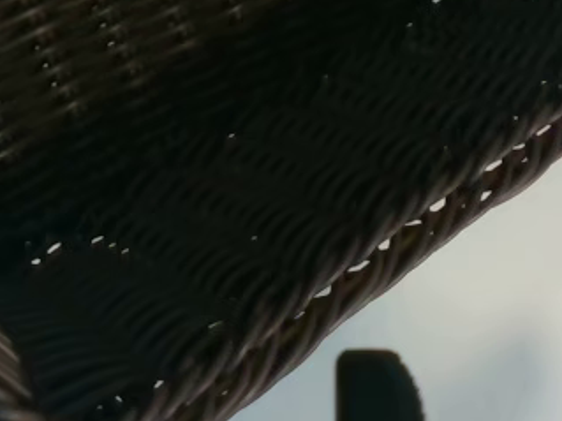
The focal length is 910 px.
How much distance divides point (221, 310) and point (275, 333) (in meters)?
0.015

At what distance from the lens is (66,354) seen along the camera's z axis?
23.6cm

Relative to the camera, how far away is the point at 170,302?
25.4 centimetres

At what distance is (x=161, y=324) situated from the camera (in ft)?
0.807

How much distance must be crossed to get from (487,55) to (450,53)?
0.57 inches

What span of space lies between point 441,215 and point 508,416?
243mm

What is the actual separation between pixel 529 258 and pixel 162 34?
0.244m

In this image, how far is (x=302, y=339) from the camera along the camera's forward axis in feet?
0.815

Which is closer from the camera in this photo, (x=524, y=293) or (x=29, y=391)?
(x=29, y=391)

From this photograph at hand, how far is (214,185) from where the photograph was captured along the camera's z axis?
297 millimetres

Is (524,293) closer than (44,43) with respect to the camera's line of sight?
No

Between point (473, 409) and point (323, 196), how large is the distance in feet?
0.748

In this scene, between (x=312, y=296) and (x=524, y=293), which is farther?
(x=524, y=293)

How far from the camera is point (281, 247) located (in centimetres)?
26.2

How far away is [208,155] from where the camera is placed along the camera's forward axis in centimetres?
31.2

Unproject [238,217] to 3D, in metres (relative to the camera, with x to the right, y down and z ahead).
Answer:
(-0.013, 0.002, 0.279)

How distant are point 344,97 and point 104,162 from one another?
8.7cm

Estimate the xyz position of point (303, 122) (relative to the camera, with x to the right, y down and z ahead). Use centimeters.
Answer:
(0.8, -3.0, 31.6)

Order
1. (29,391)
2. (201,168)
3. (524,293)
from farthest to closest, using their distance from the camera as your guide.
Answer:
(524,293), (201,168), (29,391)

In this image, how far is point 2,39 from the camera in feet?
0.915

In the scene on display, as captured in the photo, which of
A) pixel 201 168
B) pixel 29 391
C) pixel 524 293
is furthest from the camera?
pixel 524 293

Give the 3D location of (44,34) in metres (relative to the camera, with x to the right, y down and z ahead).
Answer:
(-0.076, -0.057, 0.287)

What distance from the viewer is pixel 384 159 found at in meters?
0.284
